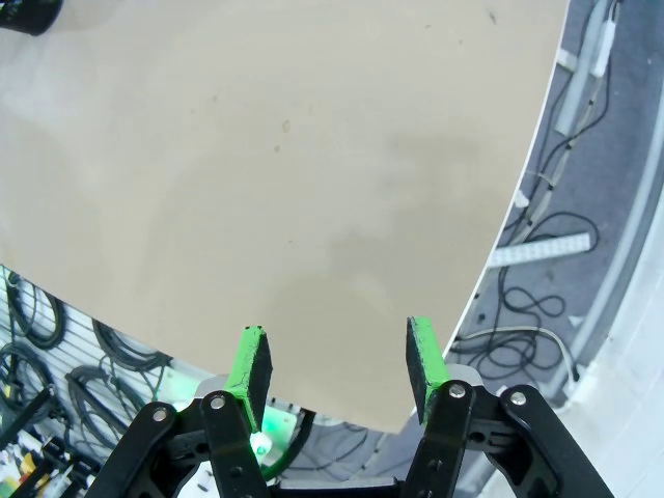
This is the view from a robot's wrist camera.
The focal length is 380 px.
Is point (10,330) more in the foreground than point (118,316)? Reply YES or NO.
NO.
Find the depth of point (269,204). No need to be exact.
354mm.
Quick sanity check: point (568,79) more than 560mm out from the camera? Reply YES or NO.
YES.
